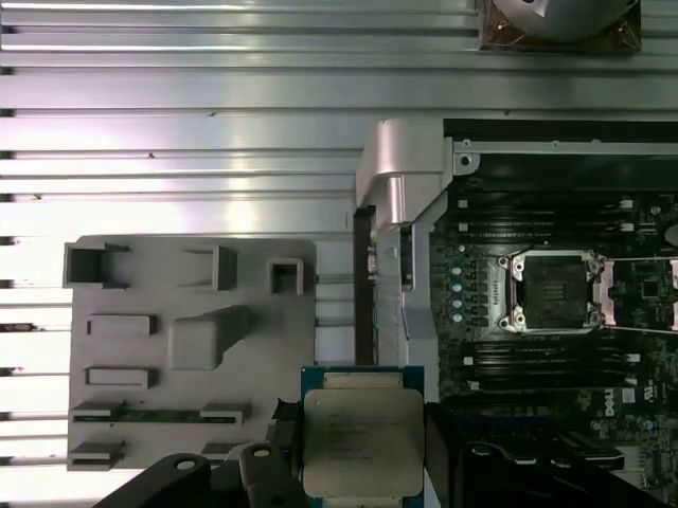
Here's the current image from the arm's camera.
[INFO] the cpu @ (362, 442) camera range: 5.8 inches
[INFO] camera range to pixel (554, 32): 15.4 inches
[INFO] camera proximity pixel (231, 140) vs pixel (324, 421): Pixel (324, 421)
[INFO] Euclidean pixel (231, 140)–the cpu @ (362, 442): 12.6 inches
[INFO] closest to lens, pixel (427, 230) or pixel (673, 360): Pixel (427, 230)
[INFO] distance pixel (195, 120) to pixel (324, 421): 13.2 inches
